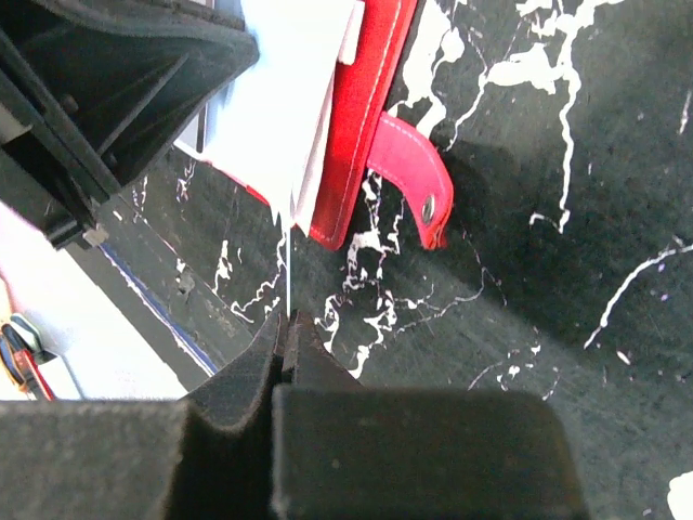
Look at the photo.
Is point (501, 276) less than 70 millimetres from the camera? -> No.
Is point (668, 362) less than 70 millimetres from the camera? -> No.
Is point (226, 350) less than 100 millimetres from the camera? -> No.
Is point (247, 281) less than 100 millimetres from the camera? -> No.
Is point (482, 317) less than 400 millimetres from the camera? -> Yes.
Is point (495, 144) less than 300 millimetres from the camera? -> Yes.
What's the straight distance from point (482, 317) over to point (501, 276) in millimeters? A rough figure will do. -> Best guess: 19 millimetres.
